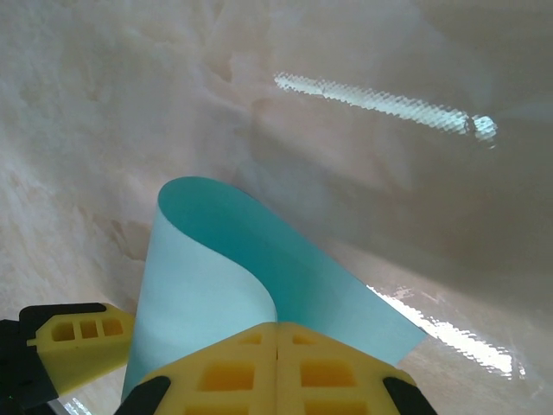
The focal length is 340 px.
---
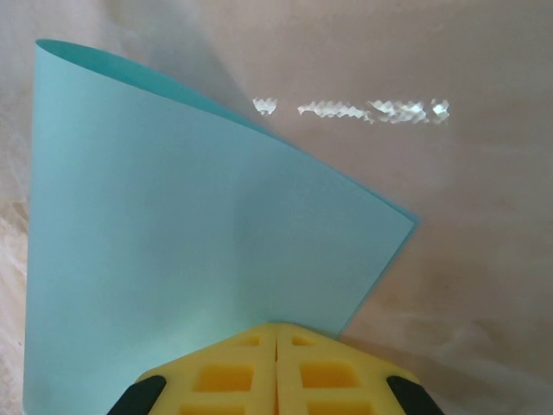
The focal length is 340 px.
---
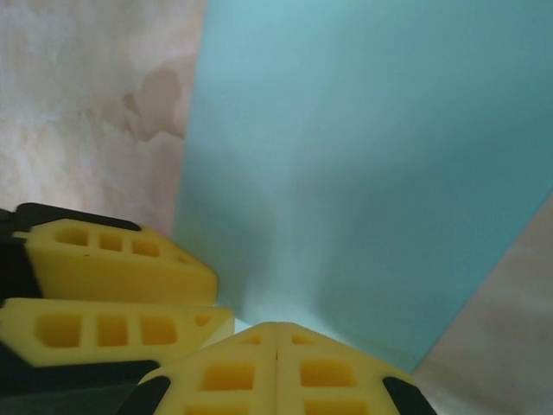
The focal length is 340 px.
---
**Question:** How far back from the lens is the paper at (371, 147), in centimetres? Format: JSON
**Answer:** {"estimate_cm": 8.4}

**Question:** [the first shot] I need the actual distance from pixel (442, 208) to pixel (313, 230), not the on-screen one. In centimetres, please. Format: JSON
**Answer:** {"estimate_cm": 4.2}

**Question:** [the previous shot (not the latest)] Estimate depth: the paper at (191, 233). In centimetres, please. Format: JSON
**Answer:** {"estimate_cm": 8.8}

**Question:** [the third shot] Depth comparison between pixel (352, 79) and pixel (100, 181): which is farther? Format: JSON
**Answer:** {"estimate": "pixel (100, 181)"}

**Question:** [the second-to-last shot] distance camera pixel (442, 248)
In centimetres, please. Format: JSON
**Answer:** {"estimate_cm": 6.3}

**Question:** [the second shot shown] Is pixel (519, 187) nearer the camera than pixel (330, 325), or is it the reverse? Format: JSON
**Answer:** {"estimate": "pixel (519, 187)"}

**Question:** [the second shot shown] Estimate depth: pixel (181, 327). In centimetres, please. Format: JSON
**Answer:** {"estimate_cm": 10.3}

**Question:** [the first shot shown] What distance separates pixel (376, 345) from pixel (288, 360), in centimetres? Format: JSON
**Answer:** {"estimate_cm": 5.6}

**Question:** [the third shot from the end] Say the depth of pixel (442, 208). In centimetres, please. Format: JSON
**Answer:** {"estimate_cm": 9.2}

